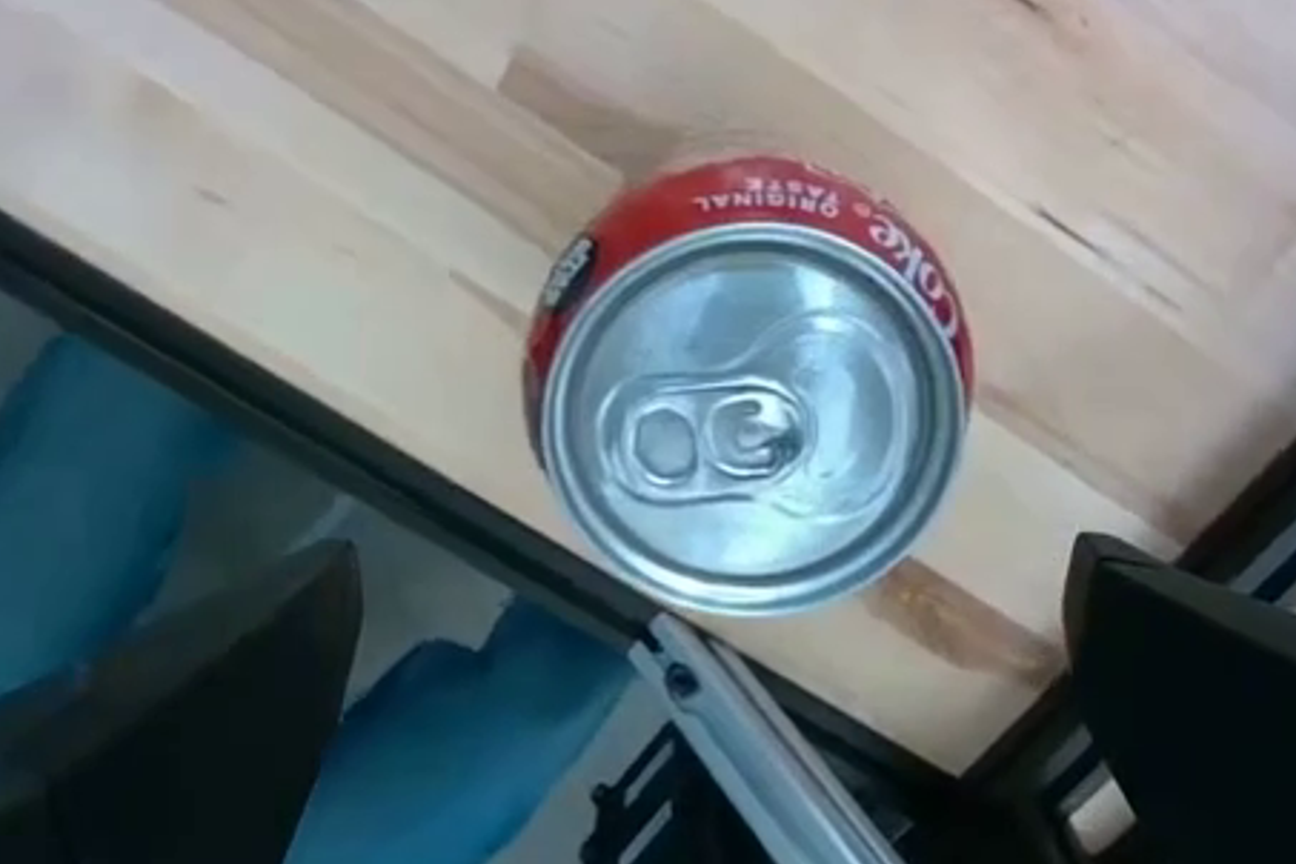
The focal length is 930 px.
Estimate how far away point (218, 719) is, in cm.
7.4
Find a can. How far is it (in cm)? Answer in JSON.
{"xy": [745, 376], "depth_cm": 12.3}
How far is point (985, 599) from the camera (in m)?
0.271
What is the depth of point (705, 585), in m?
0.135
